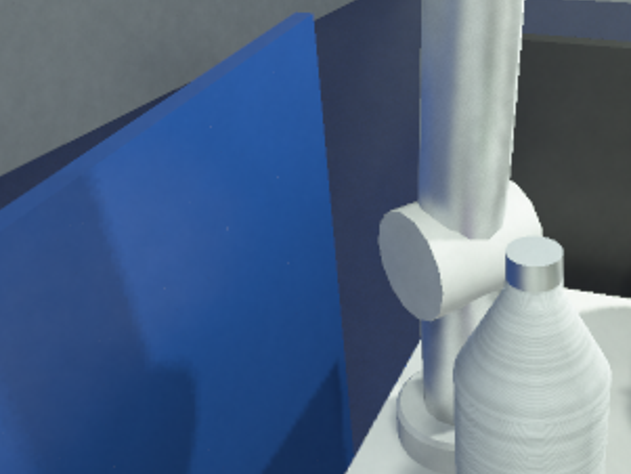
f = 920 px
From where the picture was taken, the spot at (302,424) is about 108.9cm away.
A straight line from the bottle at pixel (529,472) to the spot at (187,336) would be 40.4cm long.
The estimated distance from the spot at (26,292) to the spot at (179,416) is 24.4cm.
Depth-wise, of the bottle at pixel (529,472) and the spot at (179,416), the nearer is the bottle at pixel (529,472).
Relative to the camera, the spot at (319,403) sits at a depth of 112.6cm.
The range offset of the spot at (26,292) beyond the spot at (516,259) is 16.8cm.
